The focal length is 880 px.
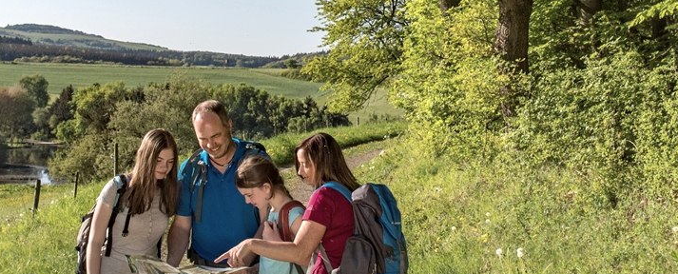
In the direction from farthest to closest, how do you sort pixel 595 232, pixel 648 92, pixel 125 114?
1. pixel 125 114
2. pixel 648 92
3. pixel 595 232

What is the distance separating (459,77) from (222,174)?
390 inches

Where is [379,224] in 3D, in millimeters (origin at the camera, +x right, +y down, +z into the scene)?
(191, 399, 4020)

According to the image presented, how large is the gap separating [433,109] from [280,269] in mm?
10810

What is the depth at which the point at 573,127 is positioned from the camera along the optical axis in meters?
10.9

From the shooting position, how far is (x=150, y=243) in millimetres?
4541

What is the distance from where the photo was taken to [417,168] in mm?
15859

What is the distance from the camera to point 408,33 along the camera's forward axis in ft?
71.9

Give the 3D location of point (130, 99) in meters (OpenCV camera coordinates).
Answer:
(-15.41, -2.77, 66.86)

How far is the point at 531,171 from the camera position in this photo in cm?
1066

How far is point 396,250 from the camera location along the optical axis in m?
4.05

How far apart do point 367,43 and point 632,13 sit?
14651 mm

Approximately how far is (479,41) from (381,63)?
13.0m

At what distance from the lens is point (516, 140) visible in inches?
455

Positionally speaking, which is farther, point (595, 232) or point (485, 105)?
point (485, 105)

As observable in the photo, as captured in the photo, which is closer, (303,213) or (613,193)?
(303,213)

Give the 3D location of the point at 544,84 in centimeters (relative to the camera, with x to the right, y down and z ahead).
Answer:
(290, -74, 1226)

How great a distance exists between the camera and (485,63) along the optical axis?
13.7 m

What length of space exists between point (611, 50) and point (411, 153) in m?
5.13

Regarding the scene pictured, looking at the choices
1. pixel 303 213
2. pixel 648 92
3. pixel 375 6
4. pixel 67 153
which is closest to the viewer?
pixel 303 213

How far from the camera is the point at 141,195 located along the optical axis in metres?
4.45

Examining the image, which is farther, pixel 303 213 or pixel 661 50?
pixel 661 50

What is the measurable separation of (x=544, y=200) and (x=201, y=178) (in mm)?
5597
